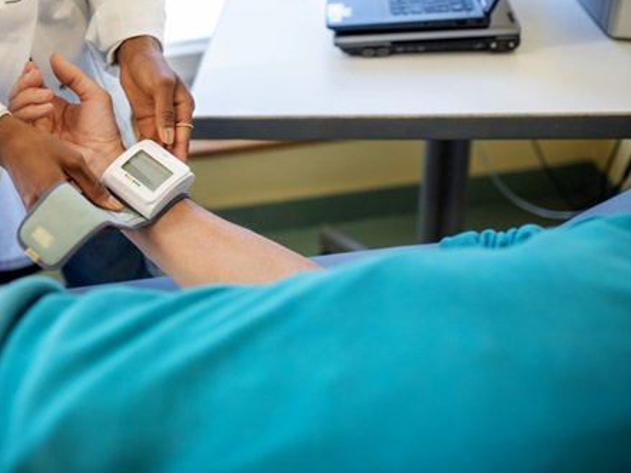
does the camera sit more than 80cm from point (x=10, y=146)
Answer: Yes
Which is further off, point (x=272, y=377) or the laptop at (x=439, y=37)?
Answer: The laptop at (x=439, y=37) is deeper.
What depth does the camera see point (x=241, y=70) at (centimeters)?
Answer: I'd estimate 202.3cm.
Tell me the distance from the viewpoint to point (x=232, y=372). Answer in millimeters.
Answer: It's about 1124mm away.
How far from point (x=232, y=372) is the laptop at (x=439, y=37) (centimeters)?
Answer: ~104.1cm
